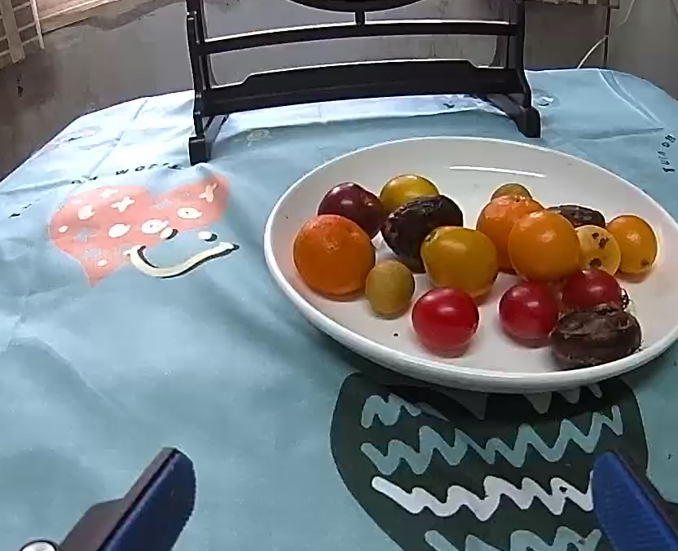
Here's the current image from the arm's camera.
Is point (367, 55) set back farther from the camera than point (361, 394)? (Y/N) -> Y
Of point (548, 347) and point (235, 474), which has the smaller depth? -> Point (235, 474)
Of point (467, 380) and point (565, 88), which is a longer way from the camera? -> Point (565, 88)
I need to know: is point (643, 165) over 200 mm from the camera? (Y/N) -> Y
